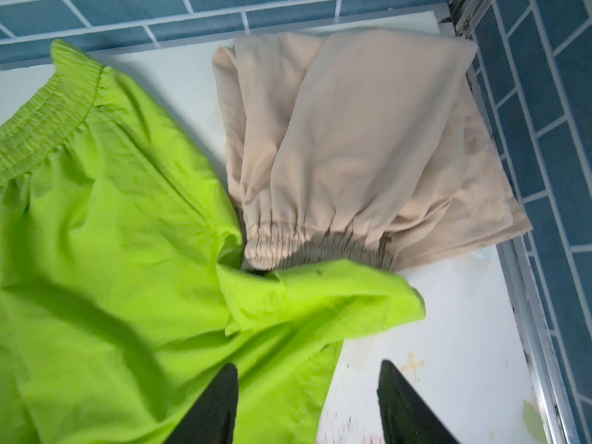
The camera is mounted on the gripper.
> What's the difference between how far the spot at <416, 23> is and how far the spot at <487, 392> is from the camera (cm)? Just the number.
8.4
